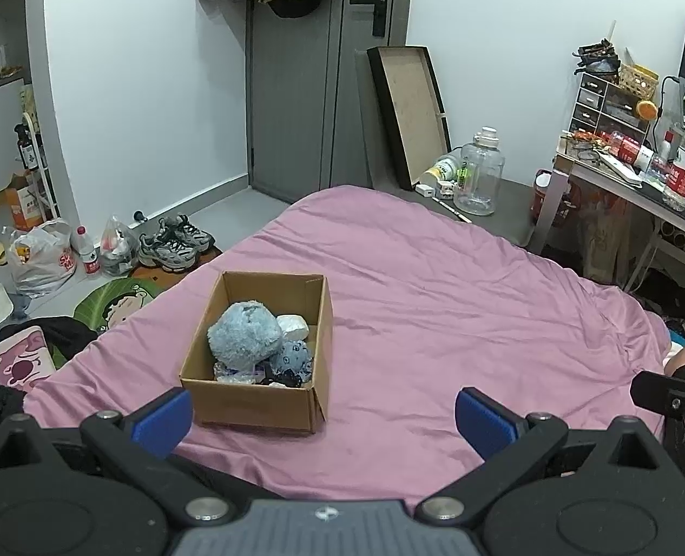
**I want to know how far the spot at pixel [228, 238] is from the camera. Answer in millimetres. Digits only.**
1646

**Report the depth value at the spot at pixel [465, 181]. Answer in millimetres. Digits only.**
1031

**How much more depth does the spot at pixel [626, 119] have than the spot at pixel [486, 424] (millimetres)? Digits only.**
714

